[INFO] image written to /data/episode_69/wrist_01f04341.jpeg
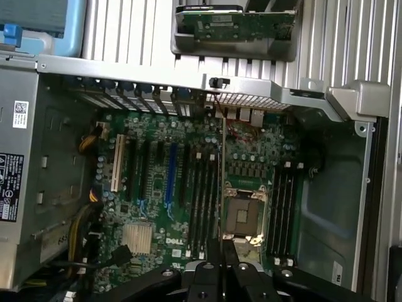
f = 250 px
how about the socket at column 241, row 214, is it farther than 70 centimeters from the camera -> no
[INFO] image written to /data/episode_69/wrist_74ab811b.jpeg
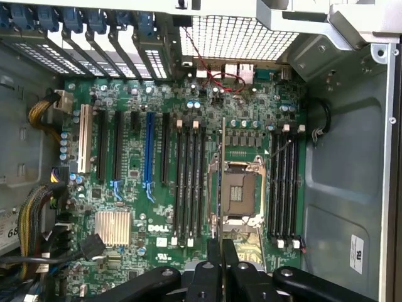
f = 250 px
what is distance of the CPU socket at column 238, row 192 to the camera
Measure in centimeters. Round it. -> About 33 centimeters from the camera.
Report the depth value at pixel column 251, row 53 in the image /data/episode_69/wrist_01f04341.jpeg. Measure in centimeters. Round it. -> Maybe 40 centimeters.
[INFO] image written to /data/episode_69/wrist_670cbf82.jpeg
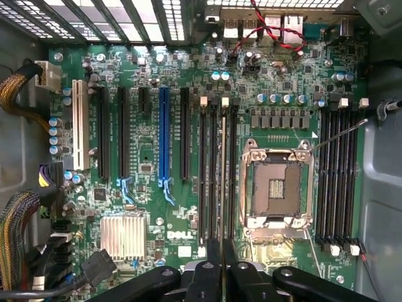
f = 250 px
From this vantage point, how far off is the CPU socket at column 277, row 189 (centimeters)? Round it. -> Depth: 26 centimeters.
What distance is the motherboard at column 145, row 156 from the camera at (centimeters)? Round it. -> Maybe 25 centimeters.
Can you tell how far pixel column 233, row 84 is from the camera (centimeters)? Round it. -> Roughly 25 centimeters from the viewpoint.
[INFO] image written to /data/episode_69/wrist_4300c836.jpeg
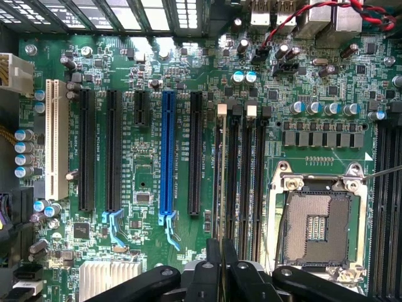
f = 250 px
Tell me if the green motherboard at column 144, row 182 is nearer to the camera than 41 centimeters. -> yes
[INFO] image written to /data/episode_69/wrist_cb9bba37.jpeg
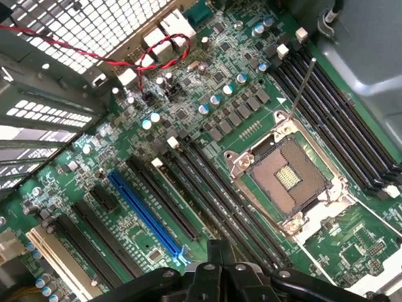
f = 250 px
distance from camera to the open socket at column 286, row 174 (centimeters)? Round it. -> 22 centimeters or so.
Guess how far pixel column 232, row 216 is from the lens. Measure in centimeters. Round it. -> About 22 centimeters from the camera.
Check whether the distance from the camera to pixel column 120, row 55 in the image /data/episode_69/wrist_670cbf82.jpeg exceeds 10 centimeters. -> yes
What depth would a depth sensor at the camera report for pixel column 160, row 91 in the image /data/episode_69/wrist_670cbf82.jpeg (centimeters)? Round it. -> Maybe 24 centimeters.
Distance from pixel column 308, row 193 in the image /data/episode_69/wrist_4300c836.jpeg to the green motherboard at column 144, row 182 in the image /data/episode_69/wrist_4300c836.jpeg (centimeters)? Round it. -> Straight line: 13 centimeters.
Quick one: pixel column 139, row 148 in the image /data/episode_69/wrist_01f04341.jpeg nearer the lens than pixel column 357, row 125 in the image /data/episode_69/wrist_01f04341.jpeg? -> no
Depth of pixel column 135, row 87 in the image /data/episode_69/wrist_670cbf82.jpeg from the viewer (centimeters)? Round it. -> I'd say 25 centimeters.
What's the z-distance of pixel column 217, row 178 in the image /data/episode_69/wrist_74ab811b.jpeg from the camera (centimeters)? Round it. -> I'd estimate 33 centimeters.
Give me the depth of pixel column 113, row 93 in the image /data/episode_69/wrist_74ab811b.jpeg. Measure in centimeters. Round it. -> Its depth is about 32 centimeters.
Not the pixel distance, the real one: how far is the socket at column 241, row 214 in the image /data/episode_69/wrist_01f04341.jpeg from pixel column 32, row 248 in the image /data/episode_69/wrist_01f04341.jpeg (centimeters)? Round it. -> I'd say 27 centimeters.
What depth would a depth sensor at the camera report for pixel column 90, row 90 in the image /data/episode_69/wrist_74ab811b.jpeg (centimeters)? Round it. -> Pixel column 90, row 90 in the image /data/episode_69/wrist_74ab811b.jpeg sits about 32 centimeters away.
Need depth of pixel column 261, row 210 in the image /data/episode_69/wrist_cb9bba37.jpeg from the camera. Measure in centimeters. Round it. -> It's 22 centimeters away.
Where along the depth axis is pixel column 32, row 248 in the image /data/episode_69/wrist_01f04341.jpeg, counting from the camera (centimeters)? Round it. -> Depth: 26 centimeters.
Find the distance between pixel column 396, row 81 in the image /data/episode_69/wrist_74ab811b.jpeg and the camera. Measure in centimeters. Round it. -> Pixel column 396, row 81 in the image /data/episode_69/wrist_74ab811b.jpeg sits about 18 centimeters away.
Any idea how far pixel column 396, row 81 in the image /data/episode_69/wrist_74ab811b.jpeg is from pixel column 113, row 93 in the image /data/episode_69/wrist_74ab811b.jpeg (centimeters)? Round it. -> About 30 centimeters.
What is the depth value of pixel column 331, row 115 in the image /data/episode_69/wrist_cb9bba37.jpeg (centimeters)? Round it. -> It's about 22 centimeters away.
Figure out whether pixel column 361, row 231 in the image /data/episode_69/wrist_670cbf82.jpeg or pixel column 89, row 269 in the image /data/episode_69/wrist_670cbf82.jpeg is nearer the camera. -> Pixel column 89, row 269 in the image /data/episode_69/wrist_670cbf82.jpeg is closer.
